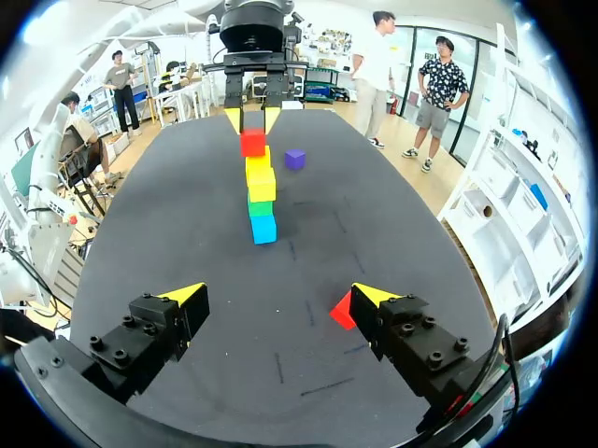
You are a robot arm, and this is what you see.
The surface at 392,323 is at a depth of 2.3 inches.
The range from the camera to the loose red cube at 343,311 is 7.1 inches.
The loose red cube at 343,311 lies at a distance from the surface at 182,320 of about 6.3 inches.
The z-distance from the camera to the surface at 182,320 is 2.7 inches.
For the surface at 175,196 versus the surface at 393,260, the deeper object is the surface at 175,196.
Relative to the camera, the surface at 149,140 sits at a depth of 94.5 inches.
